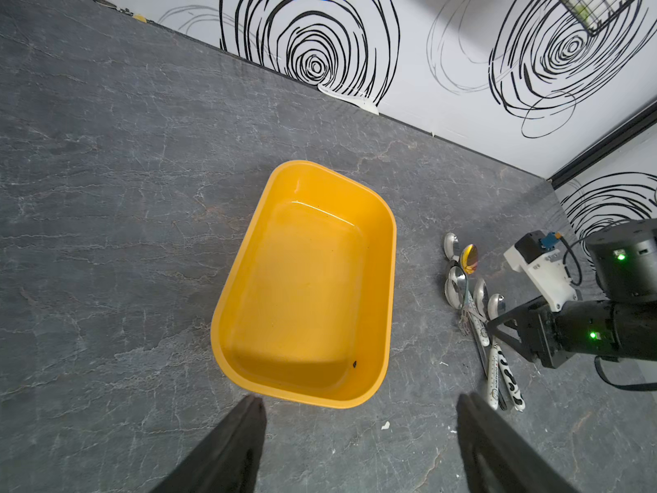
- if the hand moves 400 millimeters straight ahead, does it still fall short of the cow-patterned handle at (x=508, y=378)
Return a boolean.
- false
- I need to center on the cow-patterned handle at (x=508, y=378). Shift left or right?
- right
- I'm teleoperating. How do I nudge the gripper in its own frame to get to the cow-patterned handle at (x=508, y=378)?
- right 220 millimeters, down 255 millimeters, forward 218 millimeters
